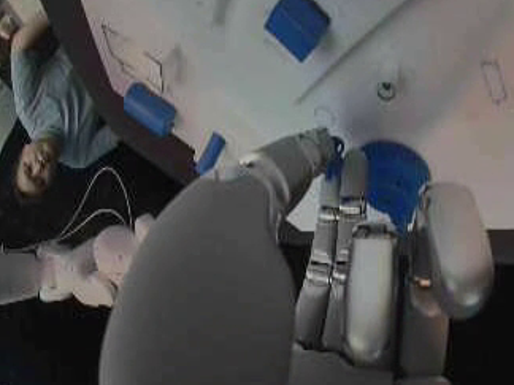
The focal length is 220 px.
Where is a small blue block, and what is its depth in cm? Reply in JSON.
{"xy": [140, 103], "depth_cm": 19.7}
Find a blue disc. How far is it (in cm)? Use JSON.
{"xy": [398, 175], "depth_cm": 12.4}
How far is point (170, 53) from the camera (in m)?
0.135
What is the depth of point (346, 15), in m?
0.070
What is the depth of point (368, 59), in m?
0.087
